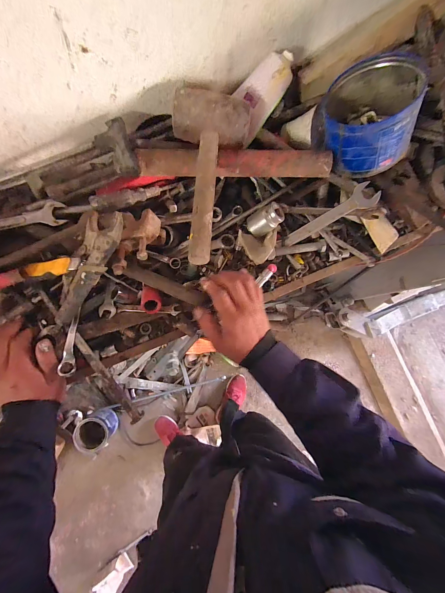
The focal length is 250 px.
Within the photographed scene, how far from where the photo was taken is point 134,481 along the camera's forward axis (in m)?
1.30

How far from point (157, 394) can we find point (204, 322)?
1113 millimetres

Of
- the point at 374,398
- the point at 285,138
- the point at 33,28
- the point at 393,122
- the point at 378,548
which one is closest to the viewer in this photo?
the point at 378,548

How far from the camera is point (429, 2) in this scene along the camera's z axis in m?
0.39

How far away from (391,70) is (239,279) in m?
0.40

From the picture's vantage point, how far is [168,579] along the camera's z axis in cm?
21.8

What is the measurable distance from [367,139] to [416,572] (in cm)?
49.0

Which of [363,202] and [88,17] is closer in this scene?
[88,17]

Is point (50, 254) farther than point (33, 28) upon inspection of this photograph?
Yes

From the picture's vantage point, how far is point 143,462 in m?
1.32

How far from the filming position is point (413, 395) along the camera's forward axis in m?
1.42

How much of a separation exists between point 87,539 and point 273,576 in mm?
1621

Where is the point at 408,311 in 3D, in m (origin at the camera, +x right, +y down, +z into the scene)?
(1.041, 0.083, 1.383)

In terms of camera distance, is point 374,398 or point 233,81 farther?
point 374,398

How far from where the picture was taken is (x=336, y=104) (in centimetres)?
43.6

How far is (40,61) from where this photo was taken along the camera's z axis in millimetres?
289

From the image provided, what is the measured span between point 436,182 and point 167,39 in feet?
1.61

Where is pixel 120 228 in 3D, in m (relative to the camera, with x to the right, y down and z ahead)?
(-0.152, -0.101, 0.368)

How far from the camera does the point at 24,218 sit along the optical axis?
420mm

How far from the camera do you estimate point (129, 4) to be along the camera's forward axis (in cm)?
27.5

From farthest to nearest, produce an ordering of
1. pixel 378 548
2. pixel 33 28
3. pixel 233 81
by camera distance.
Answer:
pixel 233 81 > pixel 33 28 > pixel 378 548

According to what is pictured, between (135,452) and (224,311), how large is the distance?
132.7 cm

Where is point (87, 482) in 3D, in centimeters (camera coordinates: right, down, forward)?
(-69.1, 95.6, 126.5)
